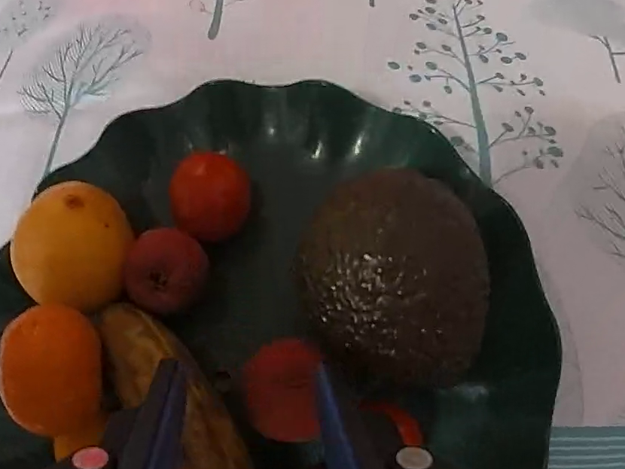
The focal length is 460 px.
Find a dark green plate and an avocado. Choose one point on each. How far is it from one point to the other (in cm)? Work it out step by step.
Dark green plate: pixel (300, 139), depth ≈ 18.6 cm
Avocado: pixel (391, 275), depth ≈ 12.2 cm
Offset in the image plane ≈ 5.6 cm
Depth offset = 18.6 − 12.2 = 6.4 cm
Total distance = √(offset in the image plane² + depth offset²) = √(5.6² + 6.4²) = 8.5 cm
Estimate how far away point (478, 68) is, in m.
0.19
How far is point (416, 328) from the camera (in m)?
0.12
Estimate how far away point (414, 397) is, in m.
0.15
